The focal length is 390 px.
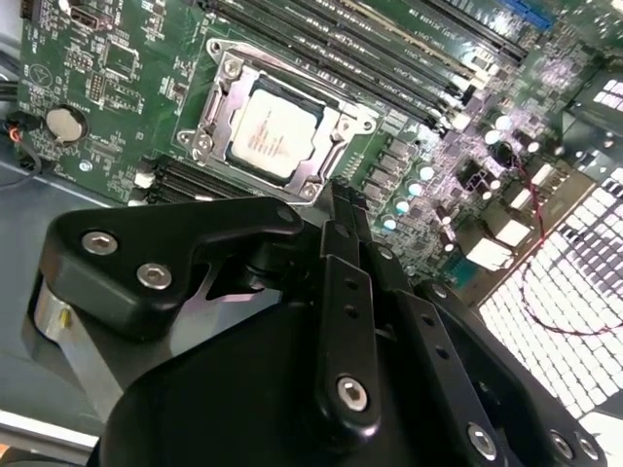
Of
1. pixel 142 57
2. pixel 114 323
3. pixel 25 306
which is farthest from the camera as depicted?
pixel 142 57

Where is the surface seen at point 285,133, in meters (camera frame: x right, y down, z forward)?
(-0.014, -0.056, 0.221)

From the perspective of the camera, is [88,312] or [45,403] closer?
[88,312]

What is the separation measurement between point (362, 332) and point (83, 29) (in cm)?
22.2

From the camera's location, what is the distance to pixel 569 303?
0.188m

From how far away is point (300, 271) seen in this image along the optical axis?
109mm

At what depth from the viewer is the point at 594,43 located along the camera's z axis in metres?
0.180

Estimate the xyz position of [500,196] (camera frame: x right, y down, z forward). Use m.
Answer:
(0.121, -0.023, 0.244)

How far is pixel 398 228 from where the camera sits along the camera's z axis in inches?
10.29

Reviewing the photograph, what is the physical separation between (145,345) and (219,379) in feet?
0.058

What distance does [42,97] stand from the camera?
22.3 centimetres

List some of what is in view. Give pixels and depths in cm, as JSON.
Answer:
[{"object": "cpu", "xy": [274, 136], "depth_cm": 22.3}]

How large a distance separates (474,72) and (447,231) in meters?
0.106

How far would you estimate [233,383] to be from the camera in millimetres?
64

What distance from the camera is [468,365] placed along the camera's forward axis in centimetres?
9.7

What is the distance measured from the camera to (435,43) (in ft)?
0.657

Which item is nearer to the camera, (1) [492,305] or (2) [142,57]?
(2) [142,57]

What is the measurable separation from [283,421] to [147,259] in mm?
39
